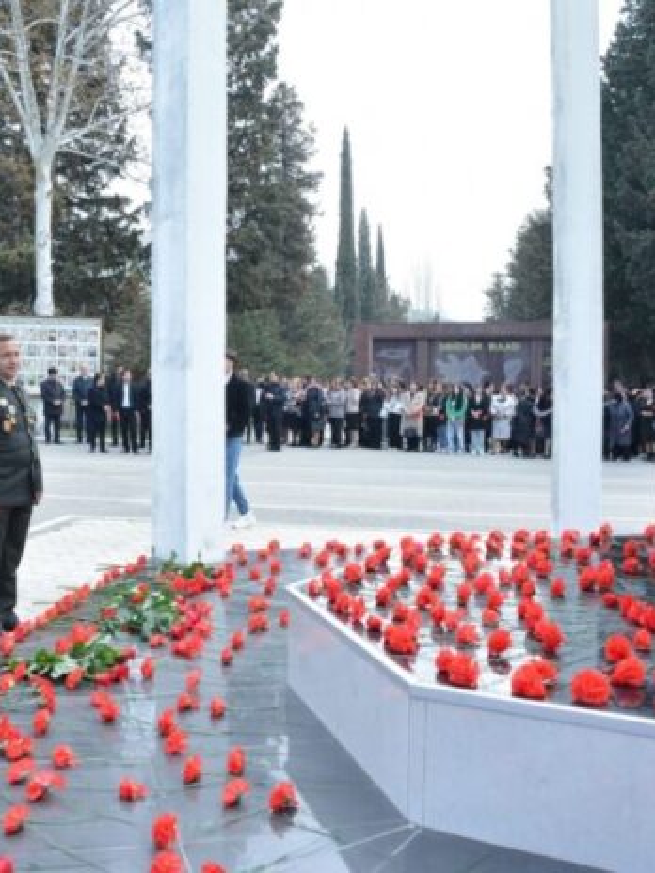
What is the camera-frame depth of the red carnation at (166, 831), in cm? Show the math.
Edges: (164, 812), (164, 850)
True size across the line of sight: about 10.7 cm
Size in the image = 850 - 812 = 38 px
Focal length: about 1100 px
Depth = focal length * true size / size in the image = 1100 * 10.7 / 38 = 309.7 cm
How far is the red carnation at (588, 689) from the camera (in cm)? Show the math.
Edges: (569, 687), (612, 687)
True size across the line of sight: about 12.4 cm
Size in the image = 612 - 569 = 43 px
Depth = focal length * true size / size in the image = 1100 * 12.4 / 43 = 317.2 cm
